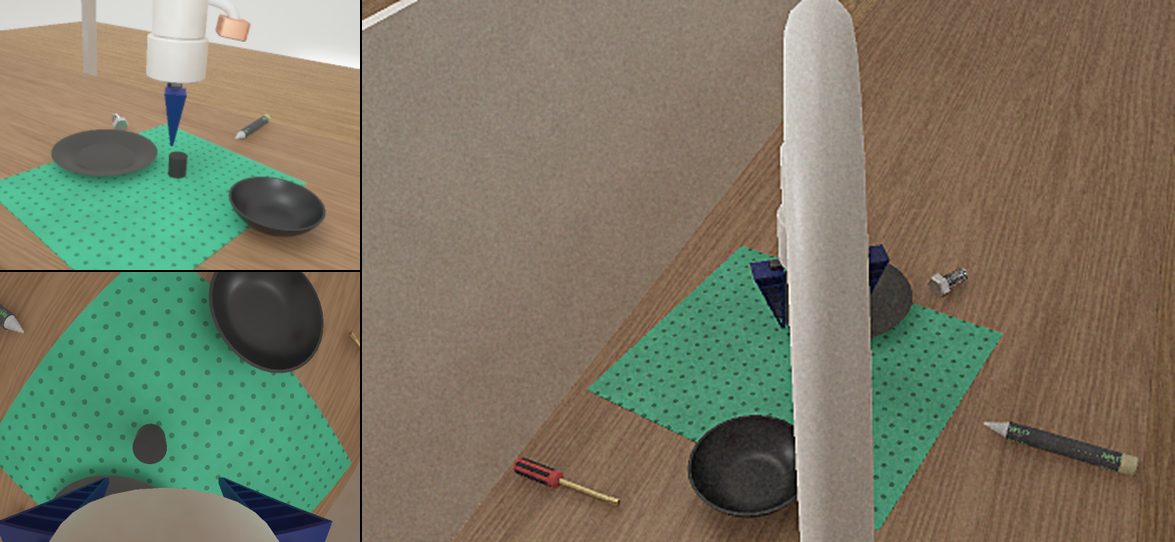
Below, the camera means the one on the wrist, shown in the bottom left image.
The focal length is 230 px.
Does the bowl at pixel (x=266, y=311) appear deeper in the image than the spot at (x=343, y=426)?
Nope.
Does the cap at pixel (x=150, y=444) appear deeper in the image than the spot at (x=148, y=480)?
Nope.
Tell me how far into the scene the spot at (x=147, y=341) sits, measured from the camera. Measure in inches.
7.8 in.
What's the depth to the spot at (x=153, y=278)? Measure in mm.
191 mm.
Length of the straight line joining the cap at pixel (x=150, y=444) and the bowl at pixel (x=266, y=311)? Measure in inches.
6.6 in.
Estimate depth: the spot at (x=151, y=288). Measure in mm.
192 mm.
